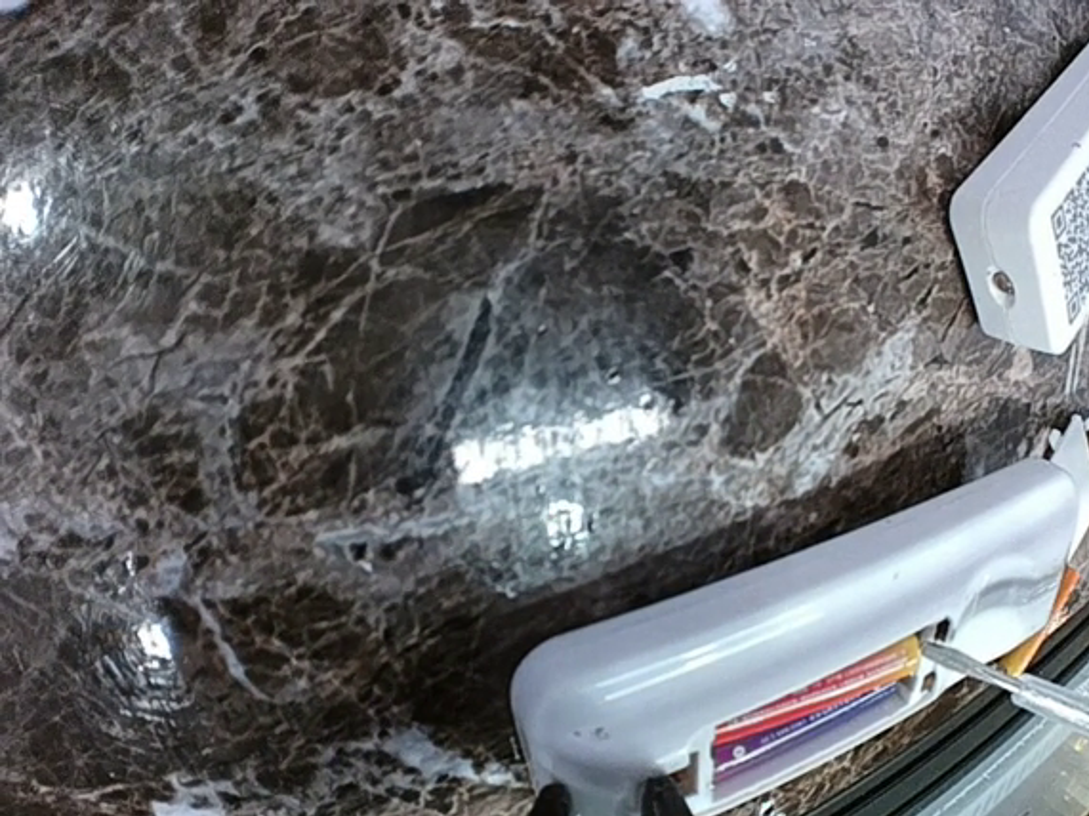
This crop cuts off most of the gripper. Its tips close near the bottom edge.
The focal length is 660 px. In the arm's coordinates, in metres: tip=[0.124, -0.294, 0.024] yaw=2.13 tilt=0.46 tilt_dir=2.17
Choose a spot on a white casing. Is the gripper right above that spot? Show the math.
White casing: pixel (620, 700)
Spot straight below the gripper: (609, 806)
Offset right in the image ≈ 0.003 m
Offset up in the image ≈ 0.020 m
Image right, in the arm's axes = (cos(yaw), sin(yaw)) = (cos(2.13), sin(2.13)) = (-0.531, 0.848)
Image up, in the arm's axes = (-sin(yaw), cos(yaw)) = (-0.848, -0.531)
Move = offset right × image right + offset up × image up = 0.003 × (-0.531, 0.848) + 0.020 × (-0.848, -0.531) = (-0.019, -0.008) m
New position = tip + move = (0.124, -0.294) + (-0.019, -0.008) = (0.105, -0.302) m
Length of the move = √((-0.019)² + (-0.008)²) = 0.021 m
Lined up (within 0.02 m)? 0.021 ≥ 0.02, so no
